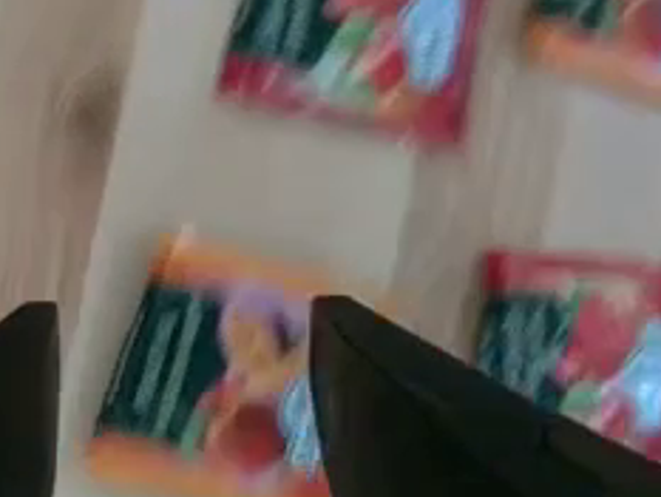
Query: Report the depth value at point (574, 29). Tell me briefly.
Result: It's roughly 294 mm from the lens.
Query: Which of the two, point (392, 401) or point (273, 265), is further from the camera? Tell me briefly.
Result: Point (273, 265), by depth.
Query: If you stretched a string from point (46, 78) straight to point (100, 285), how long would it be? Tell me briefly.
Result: Straight line: 56 mm.
